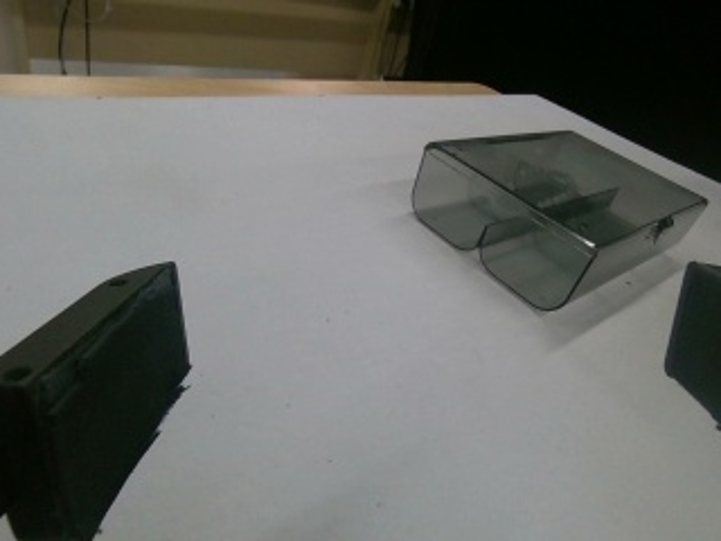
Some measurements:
The distance between the lens and the spot at (568, 269) is 249 mm.
The vector from the spot at (138, 73) to the spot at (339, 309) has a length of 1508 mm.
The estimated depth of the spot at (138, 73) from the camera is 1457 mm.
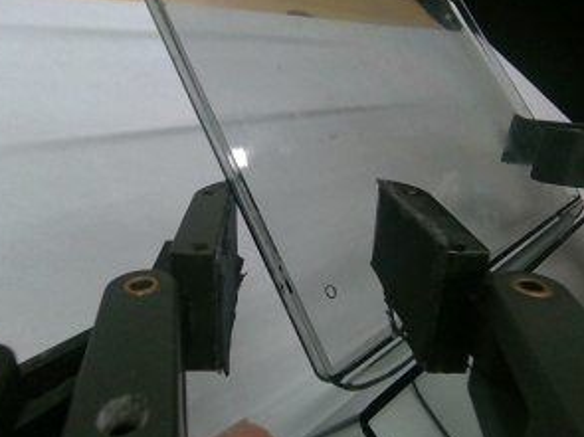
The distance between the lens and the spot at (40, 50) is 161 mm.
The vector from the spot at (513, 414) to the spot at (212, 398) has a length of 77 mm.
The estimated depth of the spot at (151, 84) from the camera is 181 mm.
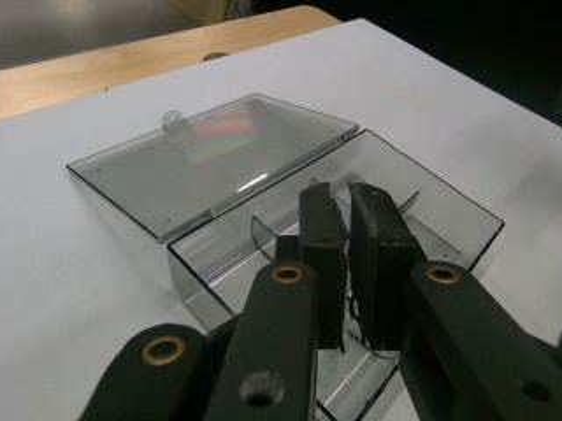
The distance between the lens and the spot at (376, 237) is 79 mm.
The vector from the spot at (34, 118) to the spot at (436, 253) has a length of 330 mm.
The estimated depth of the spot at (436, 253) from the camera is 280 mm.
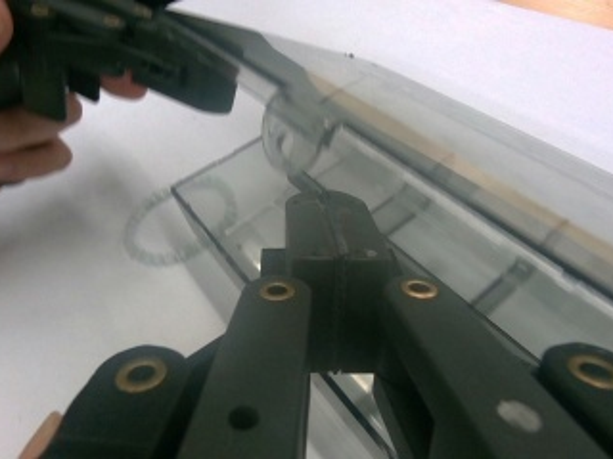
The distance between the lens and the spot at (435, 203) is 219 mm.
The vector from the spot at (435, 203) to the spot at (22, 111) has a length of 204 mm.
The estimated depth of the spot at (14, 394) from the camera is 181 mm.
